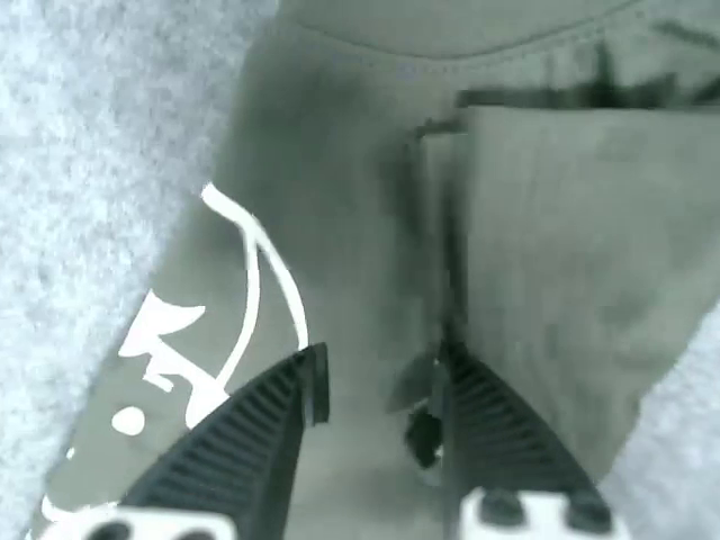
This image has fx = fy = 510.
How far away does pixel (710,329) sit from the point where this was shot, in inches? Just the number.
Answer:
6.0
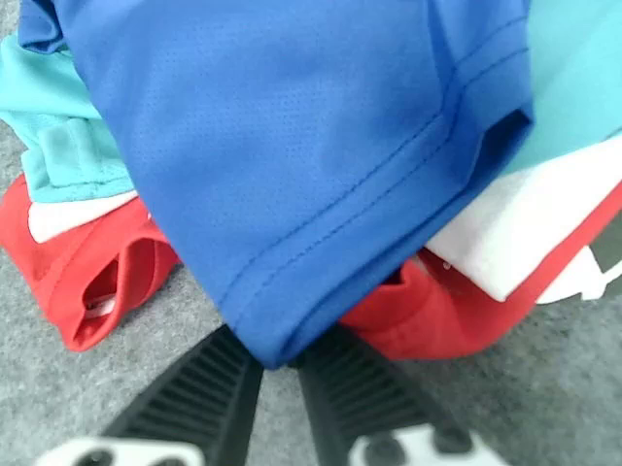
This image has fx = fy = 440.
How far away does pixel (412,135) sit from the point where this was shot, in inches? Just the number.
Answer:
3.9
